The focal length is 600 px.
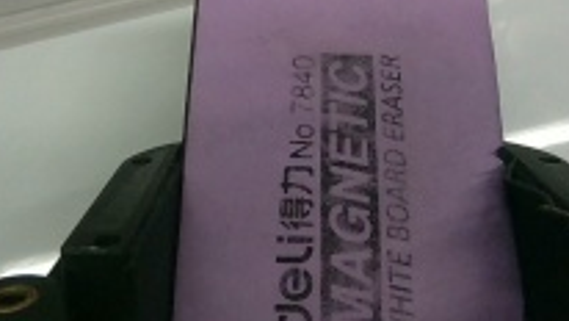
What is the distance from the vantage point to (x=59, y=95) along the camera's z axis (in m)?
0.16

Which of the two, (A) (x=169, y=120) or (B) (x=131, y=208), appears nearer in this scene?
(B) (x=131, y=208)

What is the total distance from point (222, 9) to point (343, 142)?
0.03 metres

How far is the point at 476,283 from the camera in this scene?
0.263ft

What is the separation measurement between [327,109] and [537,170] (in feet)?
0.10

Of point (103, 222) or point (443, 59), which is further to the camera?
point (443, 59)

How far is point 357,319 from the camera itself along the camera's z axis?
0.254 ft

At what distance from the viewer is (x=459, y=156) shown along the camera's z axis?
0.288ft

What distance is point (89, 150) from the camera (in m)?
0.15

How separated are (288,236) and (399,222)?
0.01m

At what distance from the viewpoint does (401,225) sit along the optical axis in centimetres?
8.3

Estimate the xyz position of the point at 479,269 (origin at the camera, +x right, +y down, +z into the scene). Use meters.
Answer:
(0.026, 0.015, 0.081)

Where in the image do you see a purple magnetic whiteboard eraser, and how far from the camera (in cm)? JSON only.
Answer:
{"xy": [346, 211], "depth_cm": 8.4}

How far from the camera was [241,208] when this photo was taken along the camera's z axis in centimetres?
8.3

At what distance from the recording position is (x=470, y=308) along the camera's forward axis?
0.08 metres

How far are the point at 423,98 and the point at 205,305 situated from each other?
4.4 cm

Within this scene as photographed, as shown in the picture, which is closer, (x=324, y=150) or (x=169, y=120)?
(x=324, y=150)

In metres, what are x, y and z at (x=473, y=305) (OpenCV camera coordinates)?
(0.025, 0.019, 0.079)
